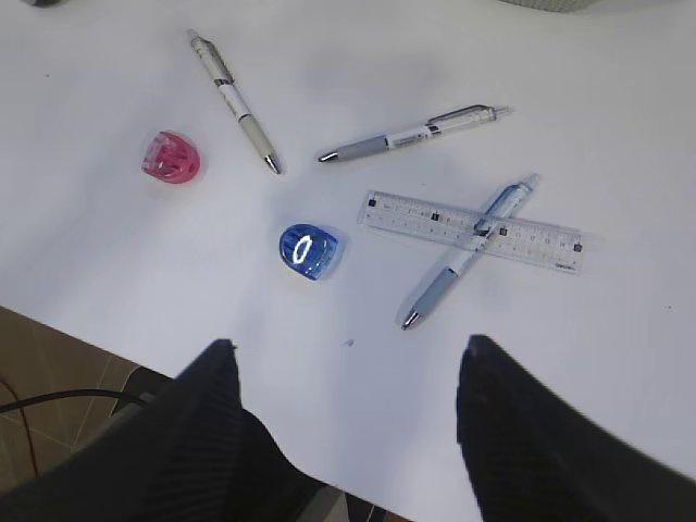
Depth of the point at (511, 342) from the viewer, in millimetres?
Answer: The depth is 379 mm.
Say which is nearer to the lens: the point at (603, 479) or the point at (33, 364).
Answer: the point at (603, 479)
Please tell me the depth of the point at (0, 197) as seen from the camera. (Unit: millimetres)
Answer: 459 mm, roughly.
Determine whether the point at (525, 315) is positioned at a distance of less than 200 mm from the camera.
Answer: Nope
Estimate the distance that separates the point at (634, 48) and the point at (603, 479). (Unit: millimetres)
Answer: Best guess: 418 mm.
